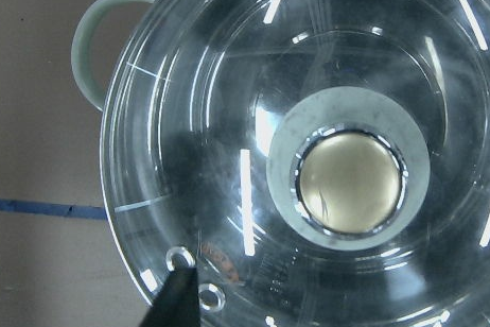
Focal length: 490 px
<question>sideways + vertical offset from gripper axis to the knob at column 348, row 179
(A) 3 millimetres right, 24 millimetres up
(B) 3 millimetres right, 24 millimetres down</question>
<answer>A</answer>
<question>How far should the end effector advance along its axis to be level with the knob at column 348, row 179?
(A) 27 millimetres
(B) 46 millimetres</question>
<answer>A</answer>
